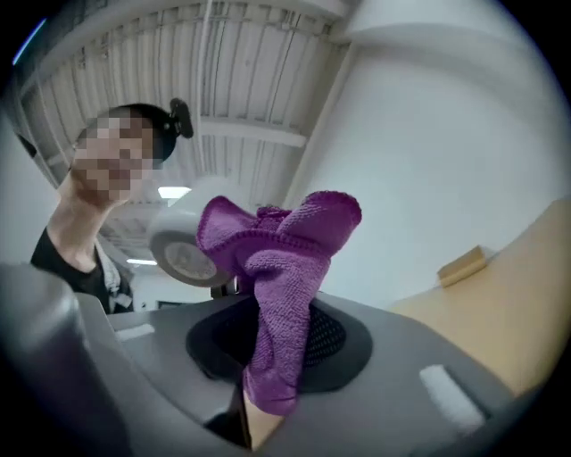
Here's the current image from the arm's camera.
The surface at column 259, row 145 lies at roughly 1.74 m from the camera.
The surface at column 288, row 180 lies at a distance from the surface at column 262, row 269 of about 2.14 m.
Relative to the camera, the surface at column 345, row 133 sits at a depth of 1.06 m.
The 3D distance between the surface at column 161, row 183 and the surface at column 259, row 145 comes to 1.80 m.
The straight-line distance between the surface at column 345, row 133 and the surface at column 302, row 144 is 0.64 m.
